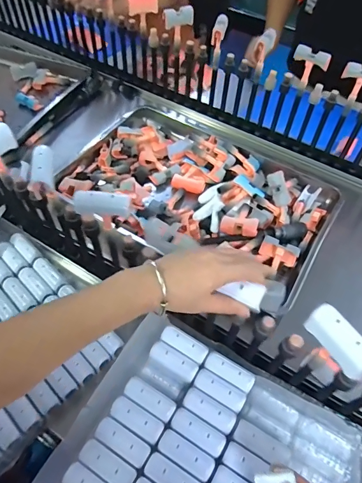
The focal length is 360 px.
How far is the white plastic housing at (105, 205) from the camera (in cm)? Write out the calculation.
Edges: (72, 201), (130, 205)
True span ~ 7.9 cm
Apparent span = sqrt((130 - 72)**2 + (205 - 201)**2) = 58 px
Distance = focal length * true span / apparent span = 360 * 7.9 / 58 = 49.0 cm
